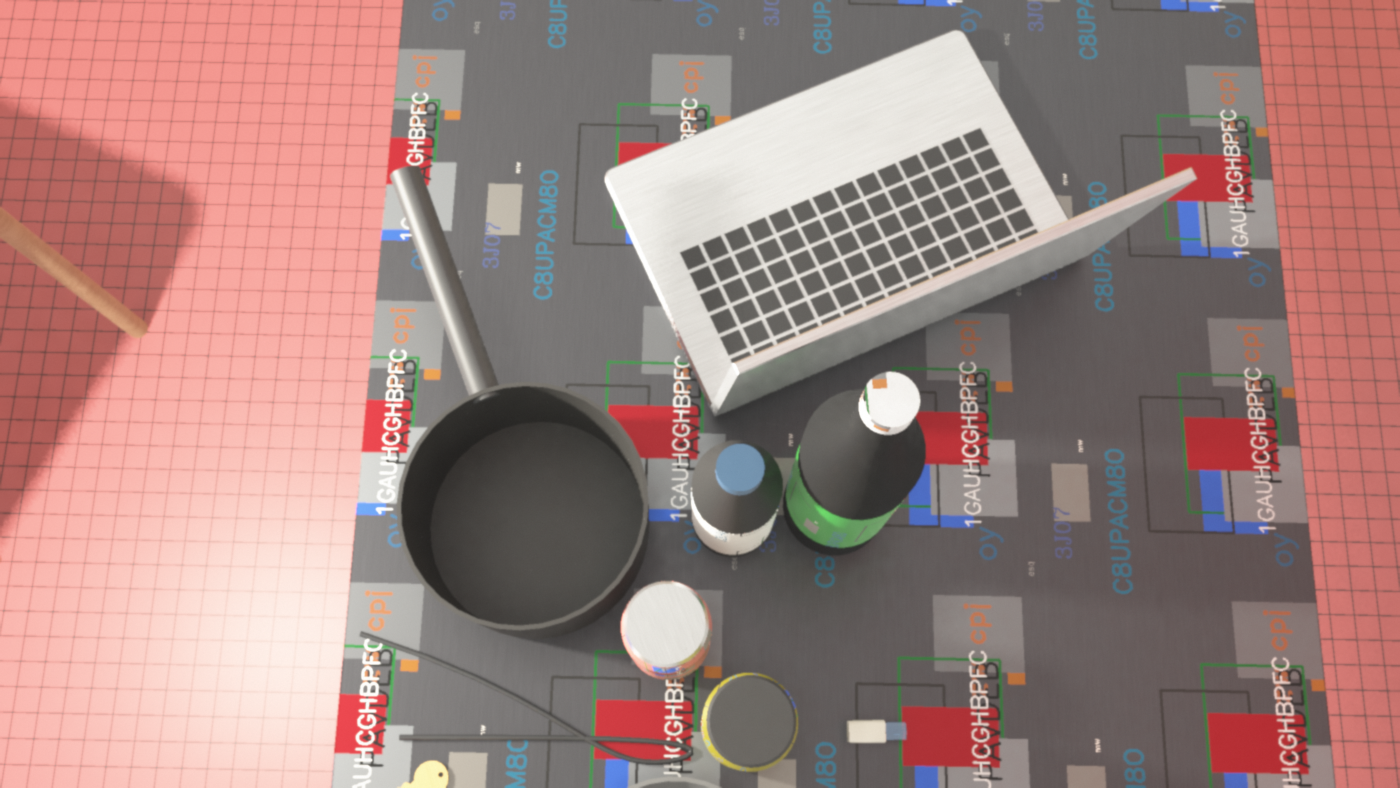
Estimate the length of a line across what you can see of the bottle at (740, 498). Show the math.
Physical size: about 5.7 cm
Opposite edges: (692, 498), (780, 498)
Size in the image = 780 - 692 = 88 px
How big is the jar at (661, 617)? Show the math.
Physical size: about 6.5 cm
Opposite edges: (646, 586), (689, 673)
Size in the image = sqrt((689 - 646)^2 + (673 - 586)^2) = 97 px
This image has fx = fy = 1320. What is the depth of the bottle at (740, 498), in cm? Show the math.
Distance from the camera = focal length * physical size / size in the image = 1320 * 5.7 / 88 = 85.5 cm
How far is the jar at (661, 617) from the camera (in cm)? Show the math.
Distance from the camera = focal length * physical size / size in the image = 1320 * 6.5 / 97 = 88.5 cm
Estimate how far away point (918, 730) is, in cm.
94.4
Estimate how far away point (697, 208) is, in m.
1.037
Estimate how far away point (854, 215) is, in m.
1.035
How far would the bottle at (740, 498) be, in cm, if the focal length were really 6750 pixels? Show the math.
Distance from the camera = focal length * physical size / size in the image = 6750 * 5.7 / 88 = 437.2 cm
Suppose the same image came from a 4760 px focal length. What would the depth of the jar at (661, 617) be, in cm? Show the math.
Distance from the camera = focal length * physical size / size in the image = 4760 * 6.5 / 97 = 319.0 cm
